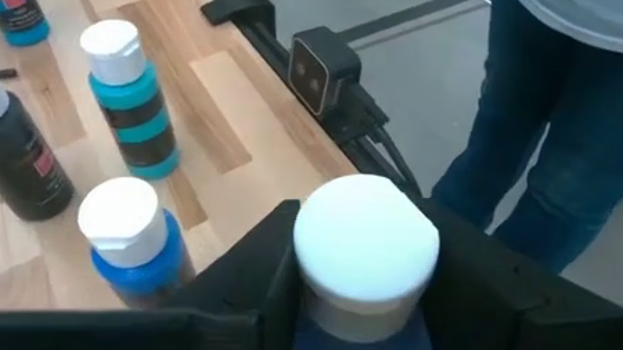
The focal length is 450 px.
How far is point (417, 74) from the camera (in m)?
1.572
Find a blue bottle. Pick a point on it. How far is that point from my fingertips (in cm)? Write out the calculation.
Where the fingertips would meet: at (362, 219), depth ~ 11.0 cm
Blue bottle: at (122, 79), depth ~ 22.3 cm
Ahead = object depth - fingertip depth = 22.3 - 11.0 = 11.3 cm
Right of the fingertips ~ -10.9 cm
Down from the fingertips ~ -5.0 cm
Straight-line distance = sqrt(ahead**2 + right**2 + down**2) = sqrt(11.3**2 + (-10.9)**2 + (-5.0)**2) = 16.5 cm
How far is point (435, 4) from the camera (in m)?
1.852
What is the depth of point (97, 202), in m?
0.157
